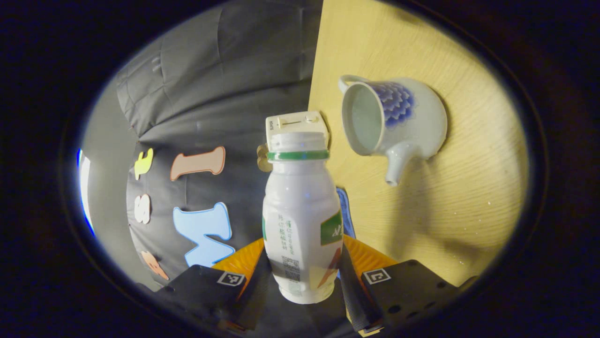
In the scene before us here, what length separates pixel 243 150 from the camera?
0.559 metres

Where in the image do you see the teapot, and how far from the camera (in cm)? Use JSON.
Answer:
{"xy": [399, 124], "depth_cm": 9.4}

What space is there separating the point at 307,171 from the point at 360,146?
0.089m

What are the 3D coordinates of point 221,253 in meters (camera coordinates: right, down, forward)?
(-0.274, 0.328, 0.394)

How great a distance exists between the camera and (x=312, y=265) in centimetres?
8.5

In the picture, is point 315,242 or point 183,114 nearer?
point 315,242

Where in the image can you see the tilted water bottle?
(300,216)

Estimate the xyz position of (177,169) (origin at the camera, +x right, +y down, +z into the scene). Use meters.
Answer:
(-0.569, -0.007, 0.520)

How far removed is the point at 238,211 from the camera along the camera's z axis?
464mm

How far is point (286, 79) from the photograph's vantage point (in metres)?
0.514

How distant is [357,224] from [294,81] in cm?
64.2

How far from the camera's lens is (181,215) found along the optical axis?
1.416 ft

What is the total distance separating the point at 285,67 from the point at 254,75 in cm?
13.4

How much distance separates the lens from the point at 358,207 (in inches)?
12.68

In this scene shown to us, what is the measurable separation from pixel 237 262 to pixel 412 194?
21.0cm

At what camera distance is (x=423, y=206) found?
132 millimetres

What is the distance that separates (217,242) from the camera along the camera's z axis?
0.407 metres

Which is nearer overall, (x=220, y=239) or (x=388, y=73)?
(x=388, y=73)

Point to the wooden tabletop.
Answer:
(468, 188)

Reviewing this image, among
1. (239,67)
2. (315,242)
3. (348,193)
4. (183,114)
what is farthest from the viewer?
(183,114)
